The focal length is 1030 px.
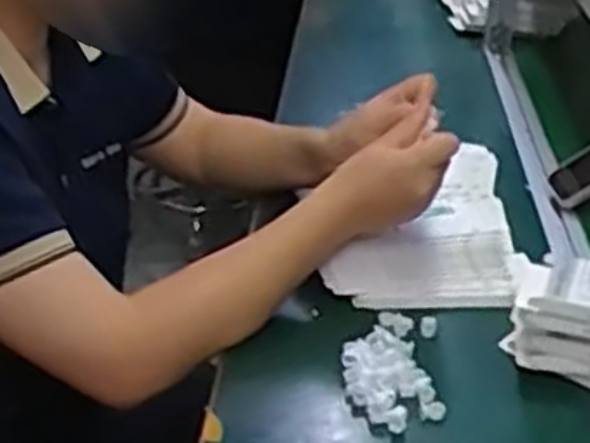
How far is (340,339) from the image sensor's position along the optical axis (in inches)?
32.17

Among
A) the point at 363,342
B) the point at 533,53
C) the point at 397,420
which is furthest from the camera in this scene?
the point at 533,53

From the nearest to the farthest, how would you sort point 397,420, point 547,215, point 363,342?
point 397,420, point 363,342, point 547,215

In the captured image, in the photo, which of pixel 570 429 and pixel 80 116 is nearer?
pixel 570 429

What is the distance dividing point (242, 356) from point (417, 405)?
15.0 cm

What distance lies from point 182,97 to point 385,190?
334 millimetres

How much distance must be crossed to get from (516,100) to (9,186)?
956 millimetres

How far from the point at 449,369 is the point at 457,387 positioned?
0.02m

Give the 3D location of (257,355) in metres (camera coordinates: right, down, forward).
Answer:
(-0.029, 0.106, 0.816)

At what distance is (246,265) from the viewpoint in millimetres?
840

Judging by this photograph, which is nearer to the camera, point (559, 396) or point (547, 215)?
point (559, 396)

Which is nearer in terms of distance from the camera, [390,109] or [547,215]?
[390,109]

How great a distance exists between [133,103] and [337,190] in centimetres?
24.0

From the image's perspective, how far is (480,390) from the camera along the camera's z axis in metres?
0.78

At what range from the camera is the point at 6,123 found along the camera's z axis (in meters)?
0.80

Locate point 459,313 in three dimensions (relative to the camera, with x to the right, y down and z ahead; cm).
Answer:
(14.1, 7.9, 87.8)

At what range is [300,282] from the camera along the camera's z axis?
862 millimetres

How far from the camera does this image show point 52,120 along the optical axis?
928 millimetres

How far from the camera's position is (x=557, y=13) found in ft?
5.22

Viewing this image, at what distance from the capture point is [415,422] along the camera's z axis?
29.03 inches

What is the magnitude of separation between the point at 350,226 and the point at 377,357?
4.95 inches

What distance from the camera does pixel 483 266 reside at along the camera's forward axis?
0.93 metres

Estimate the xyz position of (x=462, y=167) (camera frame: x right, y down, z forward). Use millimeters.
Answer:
(170, -54, 1049)
